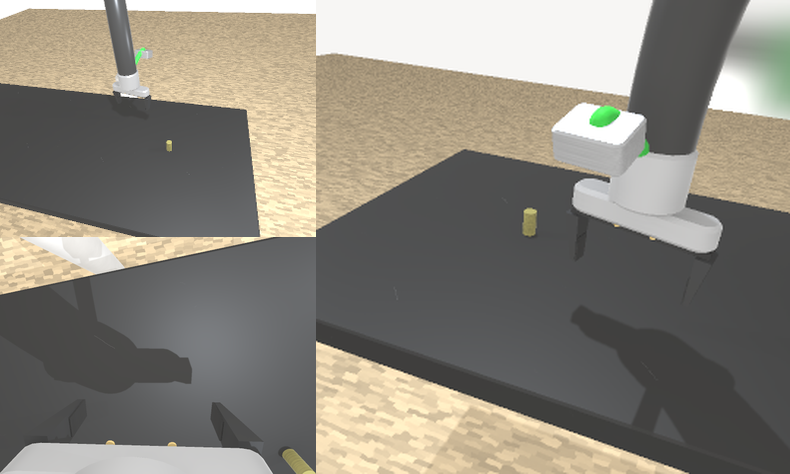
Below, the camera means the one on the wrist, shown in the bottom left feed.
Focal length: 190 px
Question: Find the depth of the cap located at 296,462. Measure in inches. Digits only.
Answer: 8.4

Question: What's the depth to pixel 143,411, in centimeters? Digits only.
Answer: 21.8

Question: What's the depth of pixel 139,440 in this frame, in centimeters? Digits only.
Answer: 22.9

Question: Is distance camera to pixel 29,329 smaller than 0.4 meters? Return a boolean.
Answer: true

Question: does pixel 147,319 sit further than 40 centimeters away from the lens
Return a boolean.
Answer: false

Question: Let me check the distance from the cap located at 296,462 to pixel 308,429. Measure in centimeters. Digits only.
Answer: 4.2

